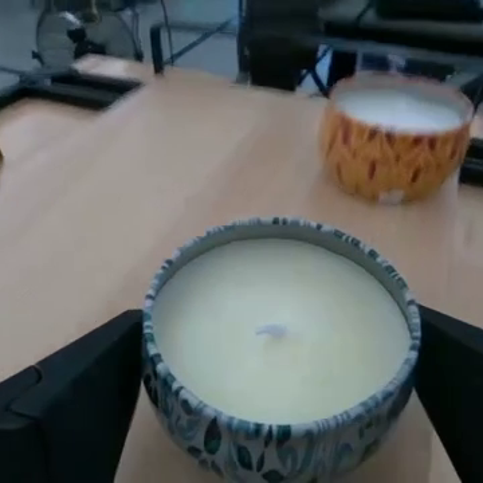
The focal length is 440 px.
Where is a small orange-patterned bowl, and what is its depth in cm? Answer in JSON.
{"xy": [396, 121], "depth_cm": 18.3}
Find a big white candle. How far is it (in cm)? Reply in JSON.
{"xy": [283, 337], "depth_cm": 10.1}
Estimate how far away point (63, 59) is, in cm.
239.9
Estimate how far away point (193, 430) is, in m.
0.085
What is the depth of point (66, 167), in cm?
21.7
